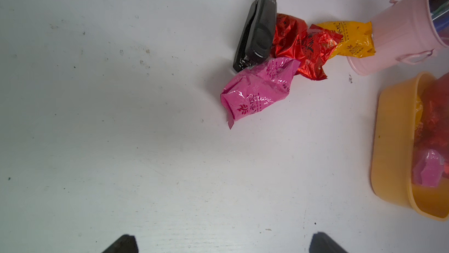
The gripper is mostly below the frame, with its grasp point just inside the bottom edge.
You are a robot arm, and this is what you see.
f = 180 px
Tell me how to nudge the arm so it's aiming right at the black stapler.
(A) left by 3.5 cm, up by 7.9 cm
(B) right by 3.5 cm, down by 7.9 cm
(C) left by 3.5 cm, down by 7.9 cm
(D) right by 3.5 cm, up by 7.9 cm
(D)
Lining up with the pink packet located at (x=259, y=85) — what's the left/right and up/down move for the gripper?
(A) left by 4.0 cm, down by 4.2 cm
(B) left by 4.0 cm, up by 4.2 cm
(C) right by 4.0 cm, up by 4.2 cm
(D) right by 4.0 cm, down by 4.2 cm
(C)
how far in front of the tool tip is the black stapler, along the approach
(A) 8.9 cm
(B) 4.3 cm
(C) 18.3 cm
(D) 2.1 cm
(C)
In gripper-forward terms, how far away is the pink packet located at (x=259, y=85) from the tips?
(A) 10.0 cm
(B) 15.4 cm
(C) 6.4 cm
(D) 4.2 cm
(B)
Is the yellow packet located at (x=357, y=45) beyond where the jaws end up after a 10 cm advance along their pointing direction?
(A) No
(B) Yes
(B)
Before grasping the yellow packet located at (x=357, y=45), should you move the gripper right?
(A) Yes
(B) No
(A)
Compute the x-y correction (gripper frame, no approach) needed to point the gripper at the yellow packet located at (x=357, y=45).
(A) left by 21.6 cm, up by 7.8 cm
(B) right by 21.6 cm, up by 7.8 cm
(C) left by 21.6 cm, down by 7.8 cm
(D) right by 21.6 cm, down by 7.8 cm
(B)
